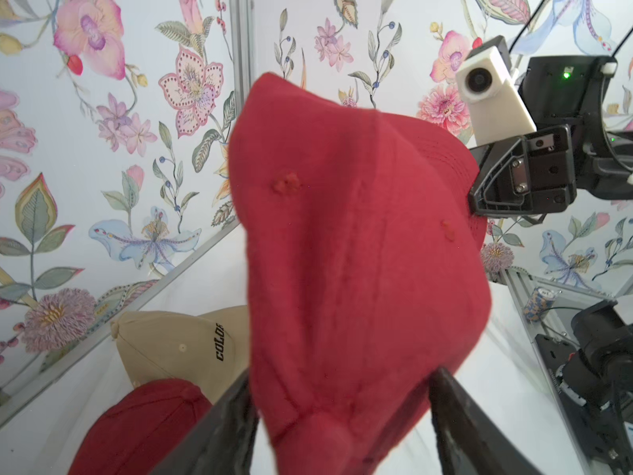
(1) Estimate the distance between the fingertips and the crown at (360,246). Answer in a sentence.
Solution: From the fingertips, the distance to the crown at (360,246) comes to 5.0 centimeters.
